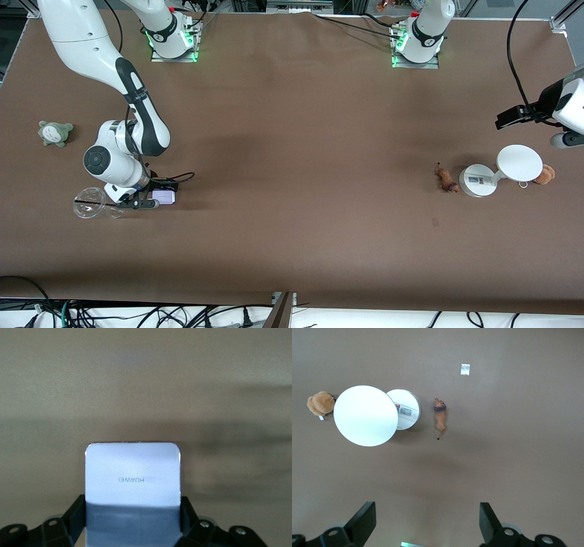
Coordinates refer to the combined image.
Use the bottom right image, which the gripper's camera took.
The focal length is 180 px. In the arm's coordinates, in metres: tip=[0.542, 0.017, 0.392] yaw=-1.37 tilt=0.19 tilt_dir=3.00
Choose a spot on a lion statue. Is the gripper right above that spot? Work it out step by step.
Lion statue: at (440, 416)
Going straight down, the gripper lands at: (444, 426)
Gap right in the image ≈ -0.008 m
Gap up in the image ≈ 0.033 m
Image right, in the arm's axes = (cos(yaw), sin(yaw)) = (cos(-1.37), sin(-1.37)) = (0.199, -0.980)
Image up, in the arm's axes = (-sin(yaw), cos(yaw)) = (0.980, 0.199)
Move = gap right · image right + gap up · image up = -0.008 · (0.199, -0.980) + 0.033 · (0.980, 0.199) = (0.031, 0.014) m
Target = tip + move = (0.542, 0.017) + (0.031, 0.014) = (0.573, 0.031) m
Length of the move = √(0.031² + 0.014²) = 0.034 m
Lined up (within 0.02 m)? 0.034 ≥ 0.02, so no
